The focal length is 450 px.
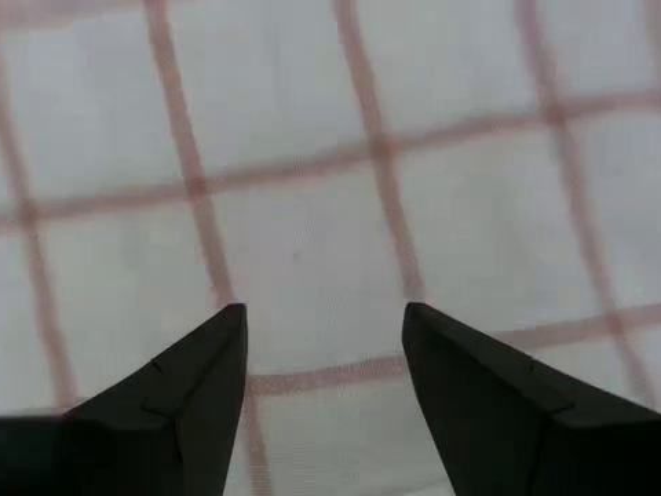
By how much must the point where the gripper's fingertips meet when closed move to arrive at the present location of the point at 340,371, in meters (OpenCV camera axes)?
(0.002, 0.023, 0.045)

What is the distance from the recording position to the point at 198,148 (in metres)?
0.15

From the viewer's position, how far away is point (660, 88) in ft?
0.53

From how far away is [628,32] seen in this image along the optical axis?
162 millimetres

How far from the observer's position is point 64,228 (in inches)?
5.86

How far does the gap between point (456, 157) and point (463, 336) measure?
0.09 m

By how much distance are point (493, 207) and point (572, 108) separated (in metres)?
0.04

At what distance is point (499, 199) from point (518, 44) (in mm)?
54

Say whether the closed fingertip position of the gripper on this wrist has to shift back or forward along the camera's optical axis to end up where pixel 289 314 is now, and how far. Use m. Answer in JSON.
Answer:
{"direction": "forward", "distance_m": 0.044}

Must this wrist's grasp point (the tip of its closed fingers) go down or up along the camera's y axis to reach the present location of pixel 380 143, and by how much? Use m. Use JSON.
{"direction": "up", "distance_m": 0.055}

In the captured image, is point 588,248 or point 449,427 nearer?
point 449,427

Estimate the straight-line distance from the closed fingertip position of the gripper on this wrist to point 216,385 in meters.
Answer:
0.04

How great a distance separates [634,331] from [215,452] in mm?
149

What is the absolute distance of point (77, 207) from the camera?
5.88 inches

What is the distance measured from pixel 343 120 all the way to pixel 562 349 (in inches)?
4.27

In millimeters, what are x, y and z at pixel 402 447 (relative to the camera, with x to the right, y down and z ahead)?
(24, 68, 154)

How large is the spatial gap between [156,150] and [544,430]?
0.14 m

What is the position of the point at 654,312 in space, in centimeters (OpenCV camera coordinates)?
(10.9, 2.2, 16.0)

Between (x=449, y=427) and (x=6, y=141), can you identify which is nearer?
(x=449, y=427)

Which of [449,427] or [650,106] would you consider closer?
[449,427]

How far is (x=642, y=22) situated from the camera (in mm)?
163

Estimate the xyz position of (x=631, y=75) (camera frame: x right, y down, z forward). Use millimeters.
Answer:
(103, -59, 162)

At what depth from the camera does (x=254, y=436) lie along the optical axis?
15.1cm

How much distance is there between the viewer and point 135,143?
0.15 metres

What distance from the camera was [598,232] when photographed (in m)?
0.16
